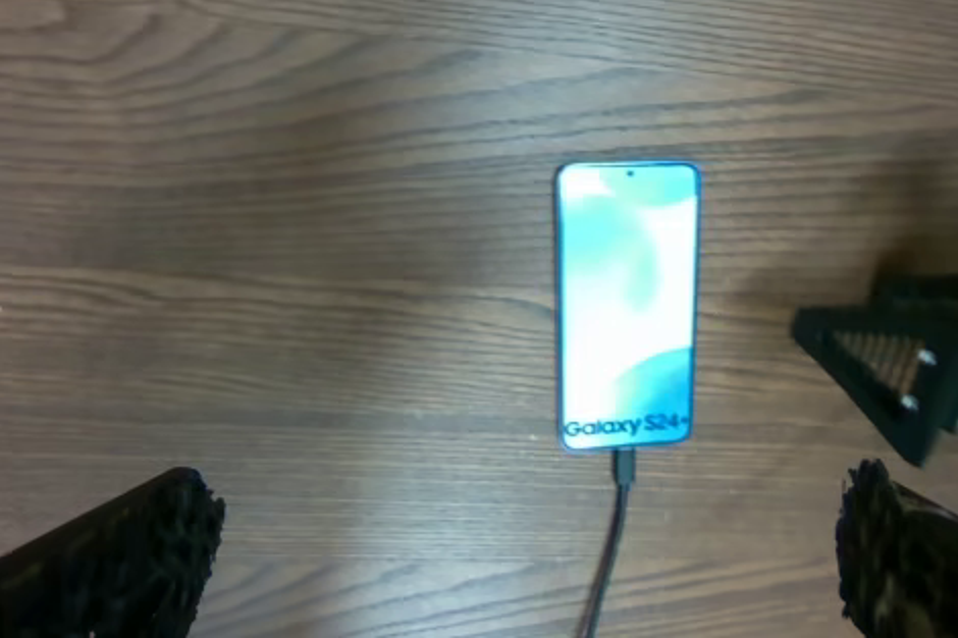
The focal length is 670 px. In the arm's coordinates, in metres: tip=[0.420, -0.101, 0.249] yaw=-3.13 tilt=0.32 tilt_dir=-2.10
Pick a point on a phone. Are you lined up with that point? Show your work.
Phone: at (626, 200)
Where the gripper would land: (450, 247)
Gap right in the image ≈ 0.090 m
Gap up in the image ≈ 0.024 m
Image right, in the arm's axes = (cos(yaw), sin(yaw)) = (cos(-3.13), sin(-3.13)) = (-1.000, -0.012)
Image up, in the arm's axes = (-sin(yaw), cos(yaw)) = (0.012, -1.000)
Move = gap right · image right + gap up · image up = 0.090 · (-1.000, -0.012) + 0.024 · (0.012, -1.000) = (-0.090, -0.025) m
Target = tip + move = (0.420, -0.101) + (-0.090, -0.025) = (0.330, -0.126) m
Length of the move = √((-0.090)² + (-0.025)²) = 0.093 m
Lined up (within 0.02 m)? 0.093 ≥ 0.02, so no
